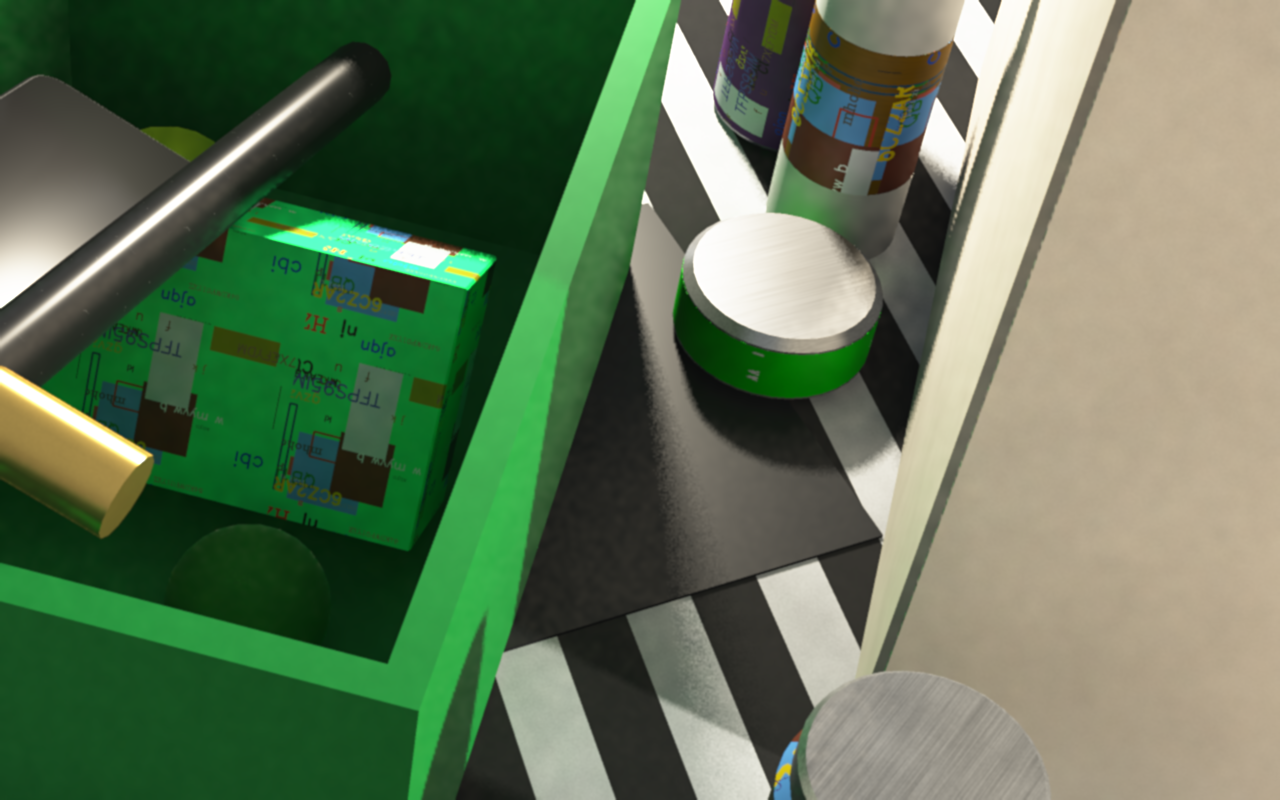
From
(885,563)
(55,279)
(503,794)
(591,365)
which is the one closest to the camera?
(55,279)

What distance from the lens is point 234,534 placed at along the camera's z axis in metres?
0.75

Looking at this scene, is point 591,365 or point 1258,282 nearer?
point 1258,282

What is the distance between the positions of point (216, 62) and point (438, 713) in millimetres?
389

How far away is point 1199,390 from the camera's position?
24.60 inches

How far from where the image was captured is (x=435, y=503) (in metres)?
0.82

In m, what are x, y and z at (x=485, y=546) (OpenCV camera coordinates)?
(-0.045, 0.042, 0.638)

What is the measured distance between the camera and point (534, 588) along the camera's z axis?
0.83 metres

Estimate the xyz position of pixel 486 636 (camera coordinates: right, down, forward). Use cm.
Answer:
(-5.0, 7.7, 71.7)

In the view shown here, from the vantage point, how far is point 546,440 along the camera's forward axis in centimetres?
75.6

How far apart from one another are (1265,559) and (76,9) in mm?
532

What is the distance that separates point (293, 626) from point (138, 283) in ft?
0.44

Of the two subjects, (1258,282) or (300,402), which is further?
(300,402)

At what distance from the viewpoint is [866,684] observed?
0.63 metres

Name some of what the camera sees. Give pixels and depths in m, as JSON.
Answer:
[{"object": "ball", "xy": [254, 582], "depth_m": 0.737}]

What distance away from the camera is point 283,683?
57.7 centimetres

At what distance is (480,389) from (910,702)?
31.5 cm

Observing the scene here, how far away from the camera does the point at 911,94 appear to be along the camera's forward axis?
921 millimetres
